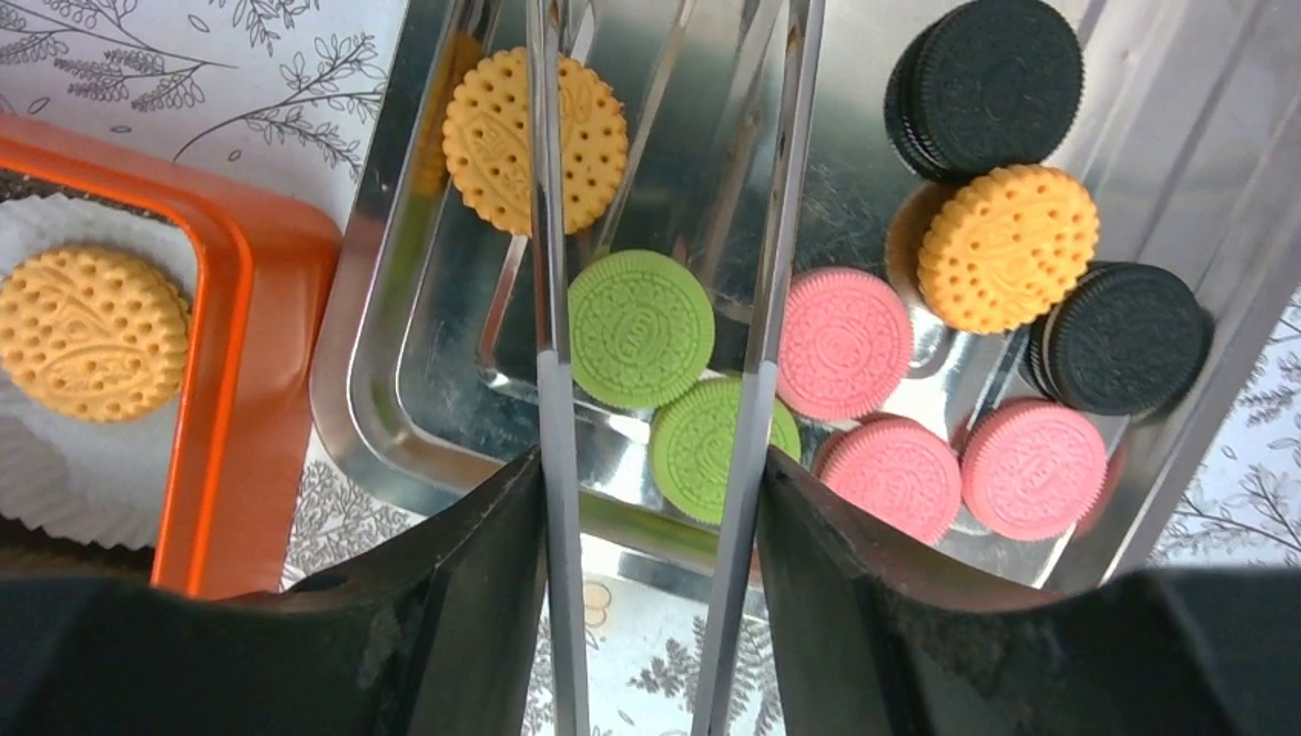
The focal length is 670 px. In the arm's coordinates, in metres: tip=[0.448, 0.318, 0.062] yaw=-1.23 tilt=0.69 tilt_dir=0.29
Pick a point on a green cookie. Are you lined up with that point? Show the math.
Green cookie: pixel (642, 327)
Where the gripper would land if lowered straight down: (648, 410)
Gap right in the image ~ -0.002 m
Gap up in the image ~ 0.025 m
Image right, in the arm's axes = (cos(yaw), sin(yaw)) = (cos(-1.23), sin(-1.23)) = (0.334, -0.942)
Image up, in the arm's axes = (-sin(yaw), cos(yaw)) = (0.942, 0.334)
Move = gap right * image right + gap up * image up = -0.002 * (0.334, -0.942) + 0.025 * (0.942, 0.334) = (0.023, 0.010) m
Target = tip + move = (0.448, 0.318) + (0.023, 0.010) = (0.471, 0.328) m
Length of the move = sqrt(0.023**2 + 0.010**2) = 0.025 m
Lined up (within 0.02 m)? 0.025 >= 0.02, so no
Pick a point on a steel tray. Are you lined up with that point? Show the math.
Steel tray: pixel (384, 402)
Where the gripper would land if lowered straight down: (648, 410)
Gap right in the image ~ -0.078 m
Gap up in the image ~ 0.001 m
Image right, in the arm's axes = (cos(yaw), sin(yaw)) = (cos(-1.23), sin(-1.23)) = (0.334, -0.942)
Image up, in the arm's axes = (-sin(yaw), cos(yaw)) = (0.942, 0.334)
Move = gap right * image right + gap up * image up = -0.078 * (0.334, -0.942) + 0.001 * (0.942, 0.334) = (-0.025, 0.074) m
Target = tip + move = (0.448, 0.318) + (-0.025, 0.074) = (0.423, 0.392) m
Length of the move = sqrt((-0.025)**2 + 0.074**2) = 0.078 m
Lined up (within 0.02 m)? 0.078 >= 0.02, so no
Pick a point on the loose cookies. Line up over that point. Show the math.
Loose cookies: pixel (1004, 246)
Where the gripper would land if lowered straight down: (648, 410)
Gap right in the image ~ 0.095 m
Gap up in the image ~ 0.047 m
Image right, in the arm's axes = (cos(yaw), sin(yaw)) = (cos(-1.23), sin(-1.23)) = (0.334, -0.942)
Image up, in the arm's axes = (-sin(yaw), cos(yaw)) = (0.942, 0.334)
Move = gap right * image right + gap up * image up = 0.095 * (0.334, -0.942) + 0.047 * (0.942, 0.334) = (0.076, -0.074) m
Target = tip + move = (0.448, 0.318) + (0.076, -0.074) = (0.524, 0.244) m
Length of the move = sqrt(0.076**2 + (-0.074)**2) = 0.106 m
Lined up already (within 0.02 m)? 0.106 >= 0.02, so no
